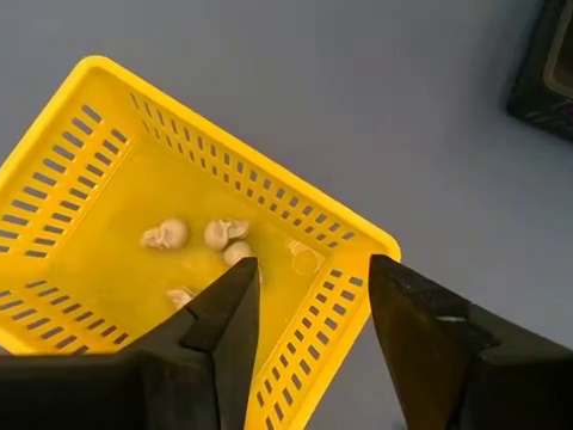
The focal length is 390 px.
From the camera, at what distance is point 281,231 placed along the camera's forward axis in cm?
20.9

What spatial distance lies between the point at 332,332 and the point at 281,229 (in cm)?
6.6

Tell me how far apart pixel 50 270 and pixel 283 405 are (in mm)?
133

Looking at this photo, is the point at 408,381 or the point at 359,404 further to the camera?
the point at 359,404

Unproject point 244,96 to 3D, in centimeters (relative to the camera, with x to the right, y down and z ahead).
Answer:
(-2.4, -6.7, 22.0)

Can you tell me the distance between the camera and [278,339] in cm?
20.2

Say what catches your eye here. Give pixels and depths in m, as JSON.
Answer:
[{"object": "yellow basket", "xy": [153, 250], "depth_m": 0.202}]

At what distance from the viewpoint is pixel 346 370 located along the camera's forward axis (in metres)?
0.206

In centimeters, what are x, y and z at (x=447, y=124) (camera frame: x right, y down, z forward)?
(9.3, -5.2, 22.8)

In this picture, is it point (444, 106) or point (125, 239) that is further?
point (444, 106)

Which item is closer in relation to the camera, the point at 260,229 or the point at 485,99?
the point at 260,229

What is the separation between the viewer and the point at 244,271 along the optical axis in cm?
9.4

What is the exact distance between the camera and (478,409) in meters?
0.059

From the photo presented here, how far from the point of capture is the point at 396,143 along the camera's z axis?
0.735 ft

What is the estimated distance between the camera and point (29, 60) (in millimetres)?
213

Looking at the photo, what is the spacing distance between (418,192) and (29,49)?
23.4cm

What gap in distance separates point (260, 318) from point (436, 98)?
160 mm

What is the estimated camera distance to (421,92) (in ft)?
0.751
